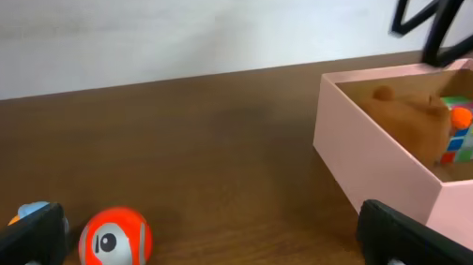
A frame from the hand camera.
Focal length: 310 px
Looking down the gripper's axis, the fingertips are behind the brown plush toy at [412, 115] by 19.5 centimetres.
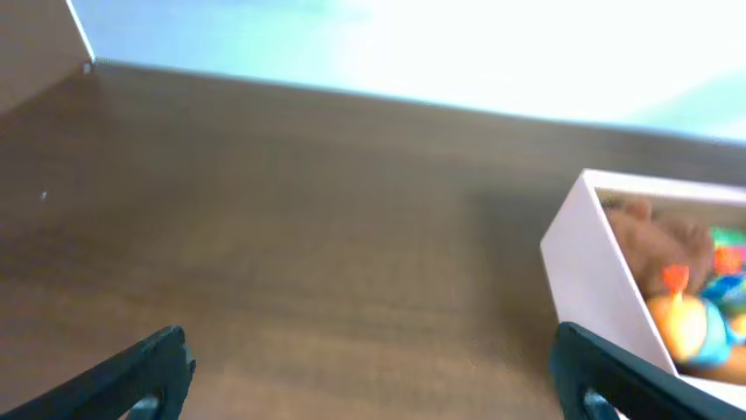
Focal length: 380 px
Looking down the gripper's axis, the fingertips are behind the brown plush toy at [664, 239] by 19.6 centimetres.
